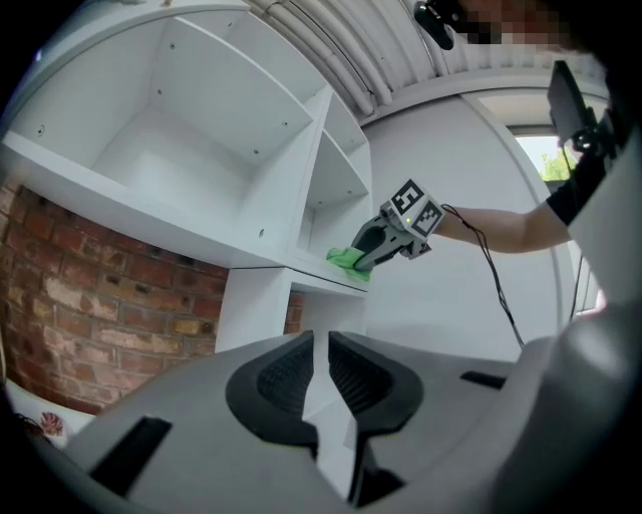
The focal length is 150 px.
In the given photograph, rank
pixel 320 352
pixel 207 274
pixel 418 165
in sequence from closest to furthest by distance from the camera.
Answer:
pixel 207 274
pixel 320 352
pixel 418 165

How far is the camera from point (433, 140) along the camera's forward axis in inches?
28.08

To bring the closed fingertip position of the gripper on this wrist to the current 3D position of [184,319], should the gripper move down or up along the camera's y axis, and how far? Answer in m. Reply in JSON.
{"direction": "down", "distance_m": 0.108}

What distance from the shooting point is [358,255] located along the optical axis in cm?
30.2

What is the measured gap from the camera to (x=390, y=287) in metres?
0.69

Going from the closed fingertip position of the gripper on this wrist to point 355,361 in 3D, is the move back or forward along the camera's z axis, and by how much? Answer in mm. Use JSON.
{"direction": "back", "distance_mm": 34}

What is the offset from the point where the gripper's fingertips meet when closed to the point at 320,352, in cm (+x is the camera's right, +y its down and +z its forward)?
(-0.8, 23.9, 30.5)

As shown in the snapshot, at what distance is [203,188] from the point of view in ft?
0.99

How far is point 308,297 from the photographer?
1.660 ft

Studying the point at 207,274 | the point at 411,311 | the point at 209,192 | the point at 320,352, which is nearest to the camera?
the point at 209,192

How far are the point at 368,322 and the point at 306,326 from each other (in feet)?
1.23

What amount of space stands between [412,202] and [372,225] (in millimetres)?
106

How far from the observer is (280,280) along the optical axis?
19.5 cm

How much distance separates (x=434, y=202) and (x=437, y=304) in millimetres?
557

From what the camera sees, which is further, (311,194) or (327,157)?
(311,194)

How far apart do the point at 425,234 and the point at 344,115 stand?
568mm

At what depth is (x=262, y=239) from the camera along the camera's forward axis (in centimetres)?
22.9

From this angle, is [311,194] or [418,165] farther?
[418,165]

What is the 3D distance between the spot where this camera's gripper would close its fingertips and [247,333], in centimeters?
17.6

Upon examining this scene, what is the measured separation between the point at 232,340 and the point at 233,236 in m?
0.22

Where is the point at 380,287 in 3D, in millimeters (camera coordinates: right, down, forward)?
(300, 155, 720)

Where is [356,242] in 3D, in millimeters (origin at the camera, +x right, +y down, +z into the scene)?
(78, -31, 323)

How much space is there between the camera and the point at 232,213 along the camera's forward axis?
364 millimetres

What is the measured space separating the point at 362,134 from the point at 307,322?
77.5 cm

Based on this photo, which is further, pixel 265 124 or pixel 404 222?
pixel 265 124

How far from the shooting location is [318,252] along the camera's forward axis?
1.786ft

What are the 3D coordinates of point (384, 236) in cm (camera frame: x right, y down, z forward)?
(13.0, -4.1, 29.2)
